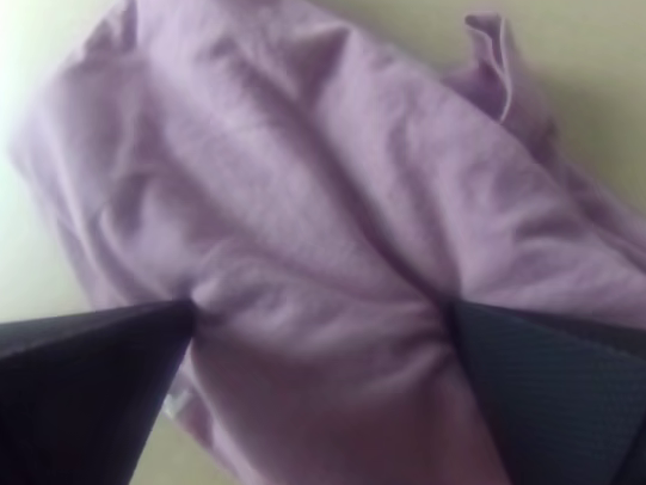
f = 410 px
Q: what is distance of the surface at 535,188 to the camera
Round it.
A: 0.09 m
Q: Can you measure the surface at 22,169 to the surface at 165,105? Round it.
A: 0.07 m
Q: Work out whether the surface at 22,169 or the surface at 116,401 is the more distant one.
A: The surface at 22,169
Q: depth from camera for the surface at 348,6
Round it.
A: 0.14 m
Q: Which is the far one, the surface at 449,422 or the surface at 638,1?
A: The surface at 638,1
Q: How far is it from the surface at 449,422 over to the surface at 348,6? Round it.
A: 0.15 m
Q: Distance of the surface at 165,105 from the lens? Round it.
A: 0.12 m
